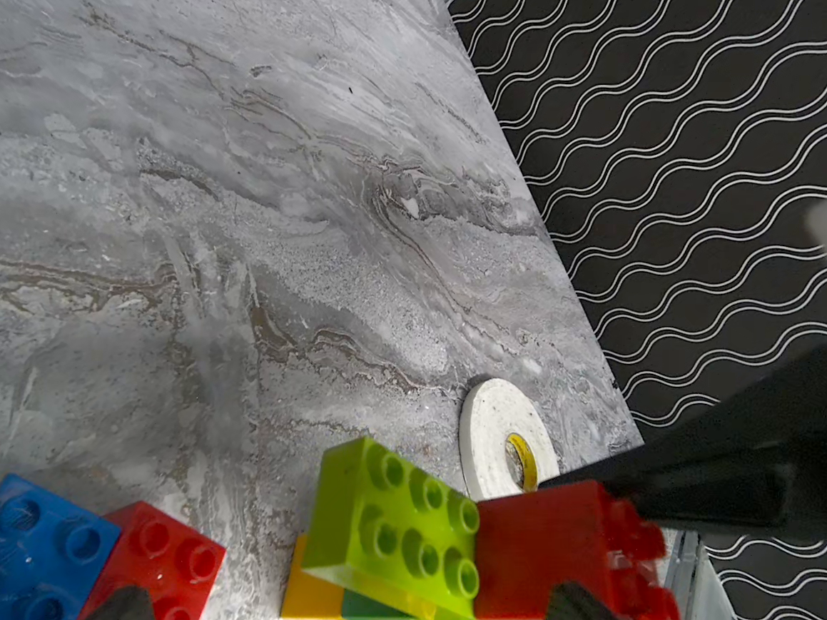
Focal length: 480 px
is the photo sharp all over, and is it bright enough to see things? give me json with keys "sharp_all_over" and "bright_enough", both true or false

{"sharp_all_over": false, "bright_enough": true}

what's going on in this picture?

a dark gripper is next to some colorful toy building bricks on a grey marbled surface, with a roll of white tape nearby and a black wavy-lined pattern off to the side.

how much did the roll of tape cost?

can't tell what it cost from a photo.

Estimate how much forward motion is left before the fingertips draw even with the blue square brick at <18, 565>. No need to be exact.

about 0.02 m

